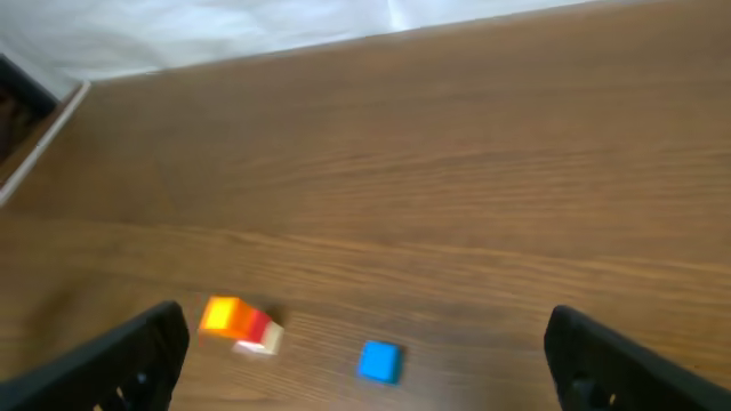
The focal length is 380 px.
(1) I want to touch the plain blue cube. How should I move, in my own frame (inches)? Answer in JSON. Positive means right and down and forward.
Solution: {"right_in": 0, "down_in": 7, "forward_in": 5}
